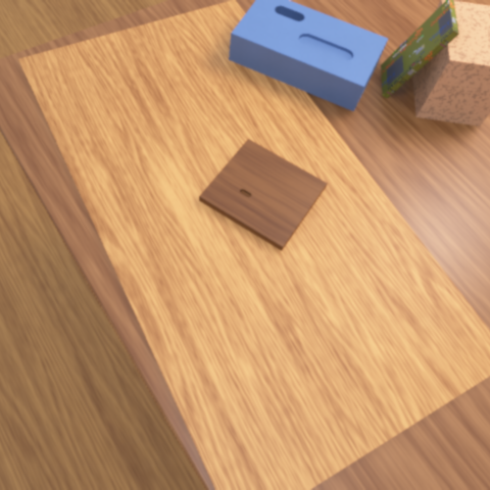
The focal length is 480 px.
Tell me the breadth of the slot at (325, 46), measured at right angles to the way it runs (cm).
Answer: 2.1 cm
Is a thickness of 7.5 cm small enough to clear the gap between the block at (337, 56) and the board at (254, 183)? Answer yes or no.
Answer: Yes
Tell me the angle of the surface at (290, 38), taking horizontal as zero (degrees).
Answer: 0°
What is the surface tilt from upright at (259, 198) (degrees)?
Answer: 90°
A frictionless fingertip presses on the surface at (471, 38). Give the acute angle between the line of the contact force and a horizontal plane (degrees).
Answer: 90°
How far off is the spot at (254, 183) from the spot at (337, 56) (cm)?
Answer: 20.0 cm
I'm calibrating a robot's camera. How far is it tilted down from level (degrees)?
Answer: 62°
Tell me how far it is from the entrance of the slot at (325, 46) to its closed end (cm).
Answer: 0.4 cm
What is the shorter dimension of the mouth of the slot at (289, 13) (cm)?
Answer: 1.7 cm
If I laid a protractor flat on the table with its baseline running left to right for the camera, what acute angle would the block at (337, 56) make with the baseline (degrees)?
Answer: 25°
